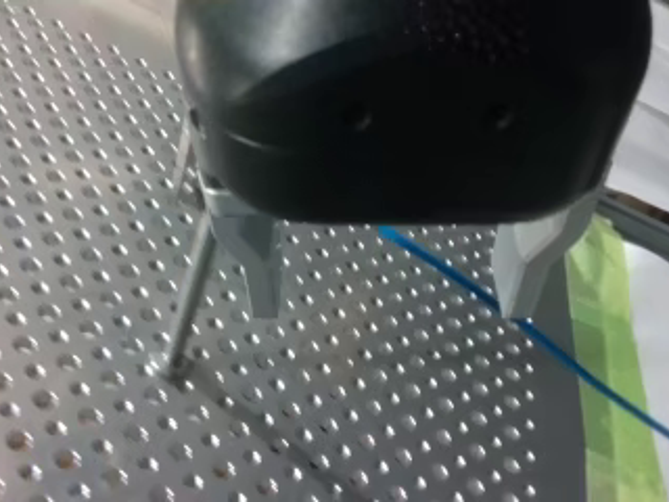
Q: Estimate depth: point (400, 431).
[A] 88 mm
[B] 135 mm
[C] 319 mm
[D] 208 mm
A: C
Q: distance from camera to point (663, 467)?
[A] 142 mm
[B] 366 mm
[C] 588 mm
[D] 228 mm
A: B
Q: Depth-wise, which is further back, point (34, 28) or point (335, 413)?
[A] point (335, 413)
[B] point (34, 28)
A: B
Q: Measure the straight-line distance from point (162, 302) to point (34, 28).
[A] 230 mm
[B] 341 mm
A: A
